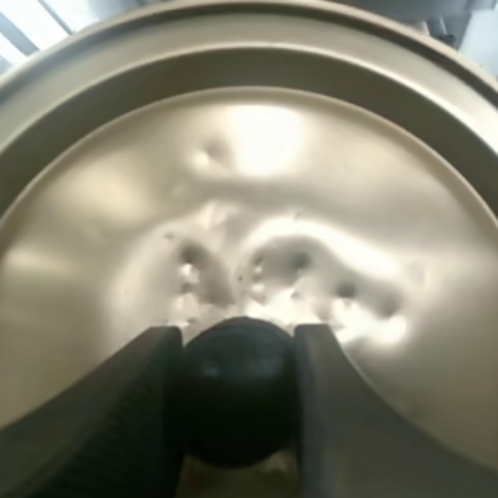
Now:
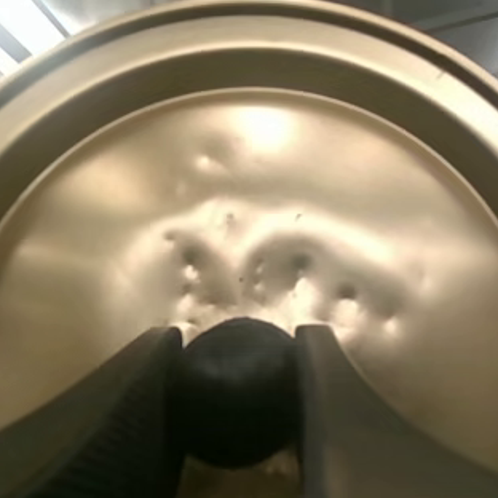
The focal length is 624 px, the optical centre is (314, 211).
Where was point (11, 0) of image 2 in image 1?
out of view
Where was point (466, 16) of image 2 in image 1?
out of view
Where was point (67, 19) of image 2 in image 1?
out of view
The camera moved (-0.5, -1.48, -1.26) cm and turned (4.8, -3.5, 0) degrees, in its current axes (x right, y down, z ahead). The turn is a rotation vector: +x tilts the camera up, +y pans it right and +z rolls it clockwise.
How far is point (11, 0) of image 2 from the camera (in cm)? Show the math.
Match in image 1: out of view, so can't triangulate
Estimated depth ≈ 150.6 cm
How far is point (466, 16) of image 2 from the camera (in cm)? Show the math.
Match in image 1: out of view, so can't triangulate
Estimated depth ≈ 219.6 cm
